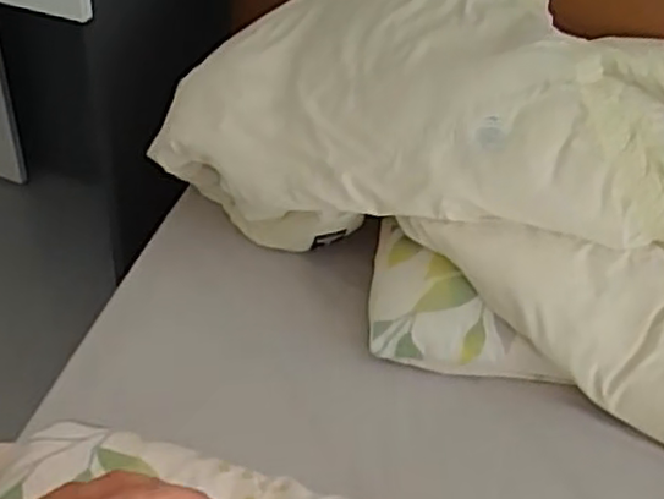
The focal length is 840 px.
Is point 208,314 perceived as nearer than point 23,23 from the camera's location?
Yes

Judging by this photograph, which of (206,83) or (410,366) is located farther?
(206,83)

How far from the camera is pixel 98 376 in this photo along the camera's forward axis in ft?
2.726

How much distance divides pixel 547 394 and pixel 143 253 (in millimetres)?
454

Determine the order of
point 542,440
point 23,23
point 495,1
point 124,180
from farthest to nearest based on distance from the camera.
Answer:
1. point 124,180
2. point 23,23
3. point 495,1
4. point 542,440

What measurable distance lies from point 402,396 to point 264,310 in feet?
0.562

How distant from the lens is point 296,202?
841mm

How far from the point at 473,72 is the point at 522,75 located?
48 millimetres

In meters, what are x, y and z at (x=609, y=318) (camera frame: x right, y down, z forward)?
(0.260, 0.065, 0.779)

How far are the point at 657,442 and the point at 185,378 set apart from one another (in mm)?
448

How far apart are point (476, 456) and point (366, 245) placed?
0.254m

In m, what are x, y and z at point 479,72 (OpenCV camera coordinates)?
(0.147, -0.176, 0.819)

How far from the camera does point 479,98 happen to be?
0.809 metres

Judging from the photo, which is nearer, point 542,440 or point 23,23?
point 542,440

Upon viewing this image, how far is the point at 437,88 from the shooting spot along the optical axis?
82.8 cm

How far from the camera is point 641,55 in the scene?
3.025ft

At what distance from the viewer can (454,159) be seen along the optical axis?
79.7 centimetres

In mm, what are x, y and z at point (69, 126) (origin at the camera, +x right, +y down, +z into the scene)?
(-503, -237, 1628)

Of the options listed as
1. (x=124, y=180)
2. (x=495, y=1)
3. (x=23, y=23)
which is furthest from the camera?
(x=124, y=180)

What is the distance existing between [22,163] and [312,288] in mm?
1077

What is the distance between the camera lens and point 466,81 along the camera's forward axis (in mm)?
816

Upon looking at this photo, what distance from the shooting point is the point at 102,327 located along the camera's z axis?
2.868ft

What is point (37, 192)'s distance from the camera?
1.726 m
